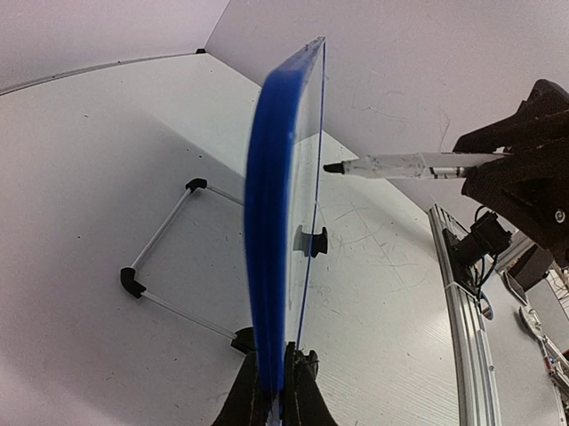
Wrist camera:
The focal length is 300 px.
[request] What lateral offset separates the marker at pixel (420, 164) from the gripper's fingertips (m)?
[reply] My estimate is 0.051 m right.
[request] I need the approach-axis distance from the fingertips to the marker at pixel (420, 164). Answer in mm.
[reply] Roughly 34 mm.
